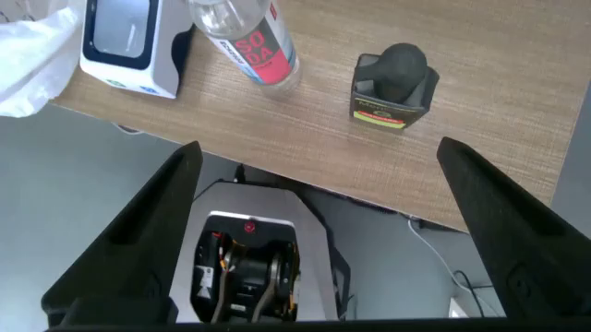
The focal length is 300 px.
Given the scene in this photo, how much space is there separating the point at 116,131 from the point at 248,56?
116.2cm

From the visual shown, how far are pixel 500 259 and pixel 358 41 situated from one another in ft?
0.979

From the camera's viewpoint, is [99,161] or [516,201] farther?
[99,161]

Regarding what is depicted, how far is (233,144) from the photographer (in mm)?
359

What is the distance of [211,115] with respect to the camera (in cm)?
36.4

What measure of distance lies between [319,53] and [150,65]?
7.13 inches

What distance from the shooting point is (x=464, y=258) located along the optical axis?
3.185 feet

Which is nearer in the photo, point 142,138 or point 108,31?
point 108,31

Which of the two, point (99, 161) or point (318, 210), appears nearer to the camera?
point (318, 210)

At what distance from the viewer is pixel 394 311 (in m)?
1.003

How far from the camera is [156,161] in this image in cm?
114.7

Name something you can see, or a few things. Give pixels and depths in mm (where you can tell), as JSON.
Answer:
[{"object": "small black bottle", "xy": [392, 87], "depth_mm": 205}, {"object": "clear water bottle", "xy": [244, 41]}, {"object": "white barcode scanner", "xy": [125, 41], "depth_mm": 321}]

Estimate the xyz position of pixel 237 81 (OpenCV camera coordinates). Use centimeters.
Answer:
(-6.5, -9.9, 35.9)

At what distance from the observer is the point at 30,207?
125.5 cm

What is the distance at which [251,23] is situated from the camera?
19.2 centimetres

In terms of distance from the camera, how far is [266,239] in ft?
2.894

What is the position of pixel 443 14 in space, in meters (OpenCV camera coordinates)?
(0.161, -0.161, 0.320)

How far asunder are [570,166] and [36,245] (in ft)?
6.476
